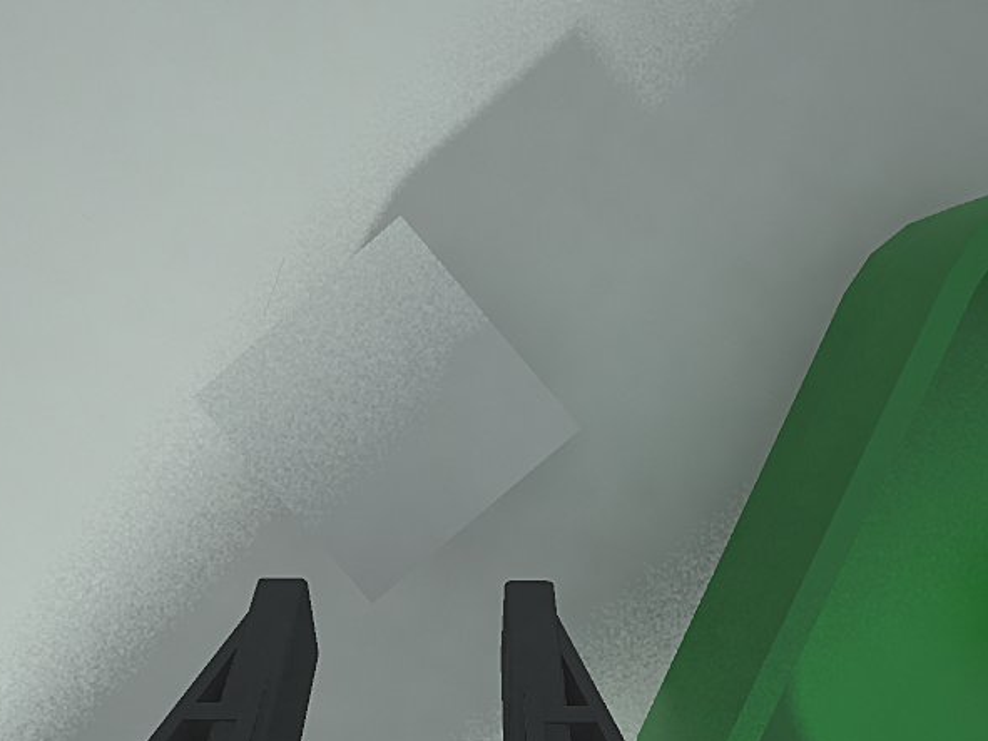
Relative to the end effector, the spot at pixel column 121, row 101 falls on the left.
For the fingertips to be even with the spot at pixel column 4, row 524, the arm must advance 7.8 centimeters.
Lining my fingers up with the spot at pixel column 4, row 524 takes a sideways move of 12.7 centimeters to the left.
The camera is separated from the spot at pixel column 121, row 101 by 21.5 centimeters.
